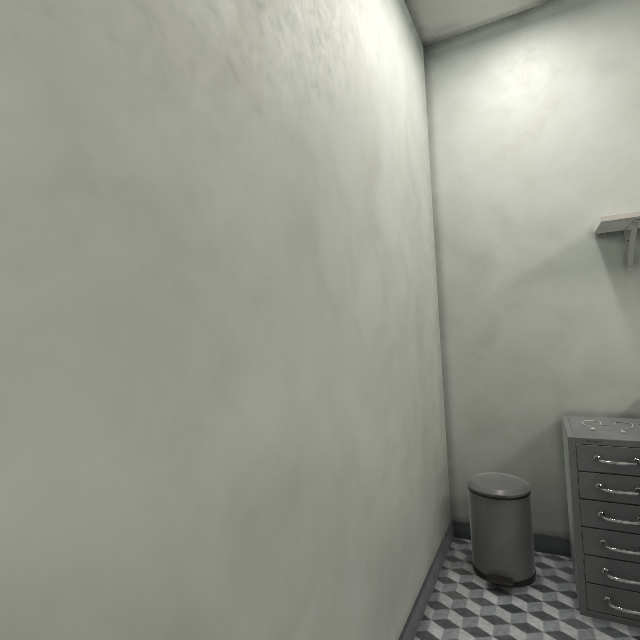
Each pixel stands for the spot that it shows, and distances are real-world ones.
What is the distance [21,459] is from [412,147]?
182.9 cm

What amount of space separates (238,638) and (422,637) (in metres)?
1.055

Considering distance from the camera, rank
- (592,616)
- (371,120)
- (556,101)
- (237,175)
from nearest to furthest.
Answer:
(237,175), (371,120), (592,616), (556,101)

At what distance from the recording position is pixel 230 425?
0.655 m

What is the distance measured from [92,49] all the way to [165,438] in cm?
47.4

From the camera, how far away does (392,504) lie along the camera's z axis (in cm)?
131.2

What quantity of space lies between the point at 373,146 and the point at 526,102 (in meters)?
1.080

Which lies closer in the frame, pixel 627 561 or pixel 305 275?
pixel 305 275

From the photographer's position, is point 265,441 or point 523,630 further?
point 523,630

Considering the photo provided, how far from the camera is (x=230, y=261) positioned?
67.9cm

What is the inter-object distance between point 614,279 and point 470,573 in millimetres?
1385

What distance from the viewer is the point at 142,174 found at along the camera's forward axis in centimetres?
53.4

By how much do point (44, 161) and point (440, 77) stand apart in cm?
220.6

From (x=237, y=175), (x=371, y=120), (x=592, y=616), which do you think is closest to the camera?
(x=237, y=175)

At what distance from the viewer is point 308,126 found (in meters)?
0.956

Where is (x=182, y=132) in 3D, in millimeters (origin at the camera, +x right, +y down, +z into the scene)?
(-198, -270, 601)

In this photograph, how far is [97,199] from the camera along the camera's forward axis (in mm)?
476

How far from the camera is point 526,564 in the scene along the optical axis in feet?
5.414

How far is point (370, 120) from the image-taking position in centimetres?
134.9

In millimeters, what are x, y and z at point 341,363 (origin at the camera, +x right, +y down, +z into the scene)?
(53, 108, 1037)

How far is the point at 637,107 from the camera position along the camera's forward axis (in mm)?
1752

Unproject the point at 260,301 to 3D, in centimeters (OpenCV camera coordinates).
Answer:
(-10.6, -3.3, 74.7)

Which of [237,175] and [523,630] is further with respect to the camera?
[523,630]
